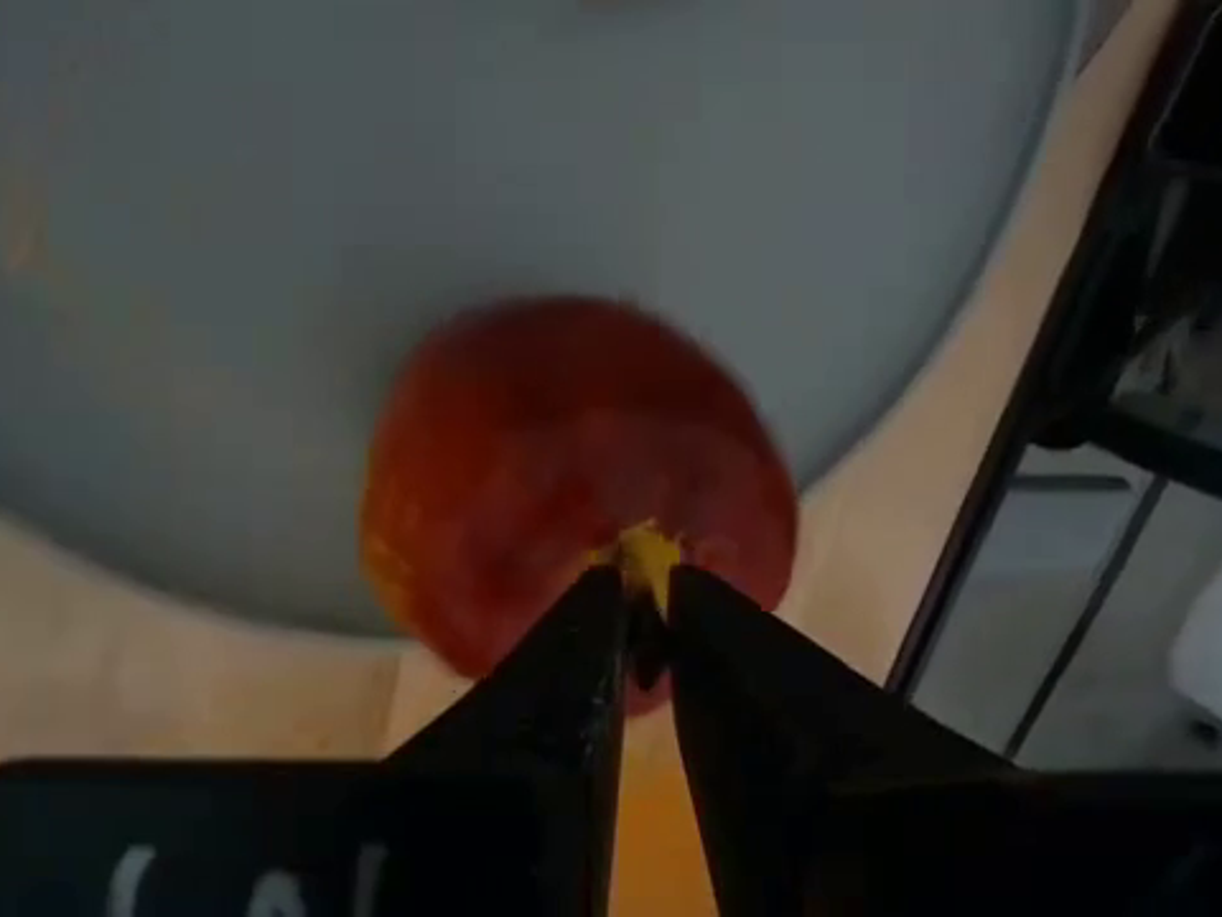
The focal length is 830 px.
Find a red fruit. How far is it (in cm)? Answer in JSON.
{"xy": [568, 436], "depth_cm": 11.6}
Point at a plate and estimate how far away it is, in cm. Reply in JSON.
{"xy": [138, 212], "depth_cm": 14.5}
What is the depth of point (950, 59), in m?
0.20
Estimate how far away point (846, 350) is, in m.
0.22
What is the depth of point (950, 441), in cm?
27.4
